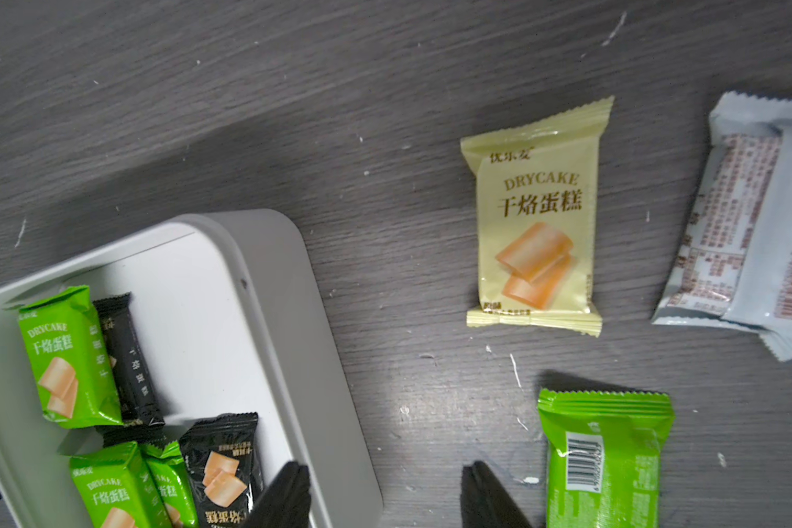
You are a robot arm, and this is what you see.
(1) hmm, the green packet at (69, 357)... left of my hand or right?
Solution: left
(2) hmm, the off-white storage box at (287, 308)... left of my hand or right?
Solution: left
(3) Report the distance the green packet at (69, 357) lies ahead of the fingertips along the gripper's heading. I need it in meters.
Solution: 0.088 m
(4) depth of the off-white storage box at (287, 308)
I need it in meters.
Solution: 0.152 m
